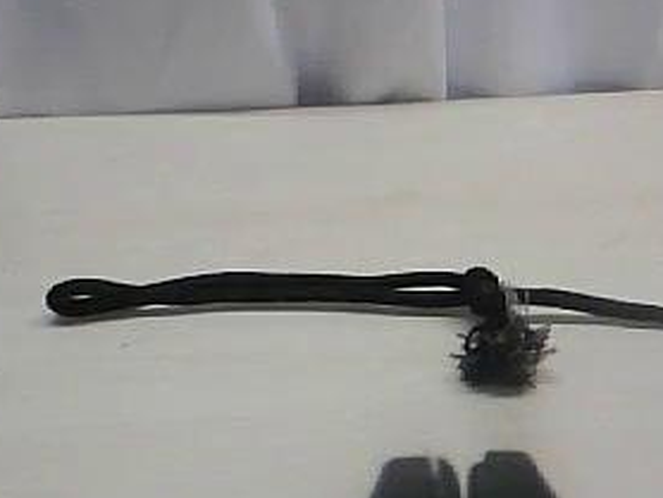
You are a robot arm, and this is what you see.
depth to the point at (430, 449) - 41.7 cm
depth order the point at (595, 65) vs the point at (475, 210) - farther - the point at (595, 65)
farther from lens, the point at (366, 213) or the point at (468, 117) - the point at (468, 117)
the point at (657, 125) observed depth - 64.1 cm
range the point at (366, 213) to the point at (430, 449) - 17.9 cm
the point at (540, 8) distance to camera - 66.1 cm
